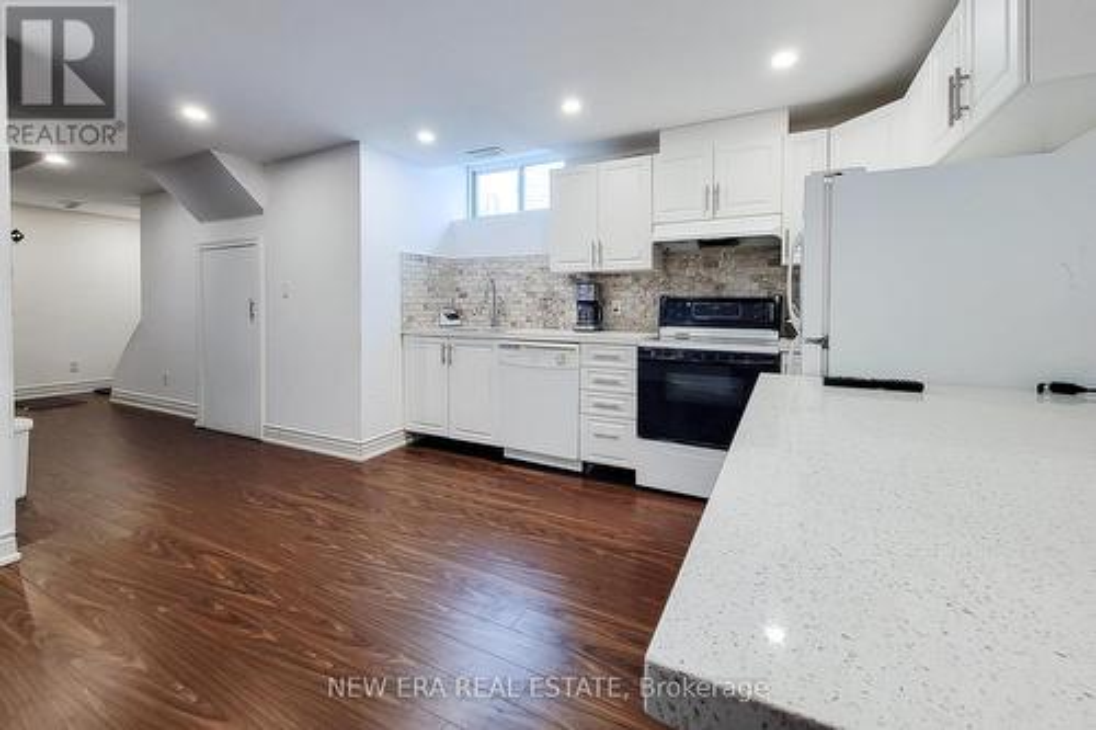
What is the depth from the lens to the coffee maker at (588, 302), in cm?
380.9
